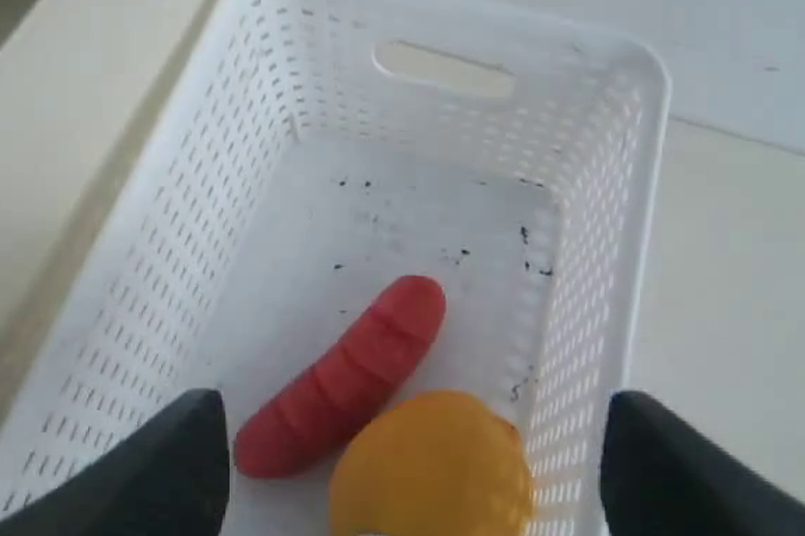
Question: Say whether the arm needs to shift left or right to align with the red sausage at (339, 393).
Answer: left

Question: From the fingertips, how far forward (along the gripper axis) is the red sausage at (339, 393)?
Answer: 10.0cm

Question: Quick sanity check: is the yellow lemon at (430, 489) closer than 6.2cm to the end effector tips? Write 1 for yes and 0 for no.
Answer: 0

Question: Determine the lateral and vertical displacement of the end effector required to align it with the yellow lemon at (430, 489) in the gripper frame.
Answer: right 0.4cm; down 5.8cm

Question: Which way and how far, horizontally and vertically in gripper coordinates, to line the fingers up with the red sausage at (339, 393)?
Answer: left 2.5cm; down 5.3cm

